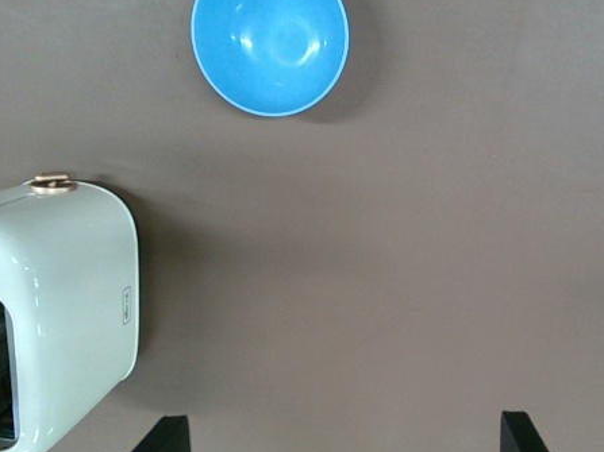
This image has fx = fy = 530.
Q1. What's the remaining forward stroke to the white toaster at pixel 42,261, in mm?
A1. Looks like 254 millimeters.

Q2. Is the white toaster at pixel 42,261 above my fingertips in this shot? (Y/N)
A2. Y.

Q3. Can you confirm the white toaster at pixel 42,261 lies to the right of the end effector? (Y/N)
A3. N.

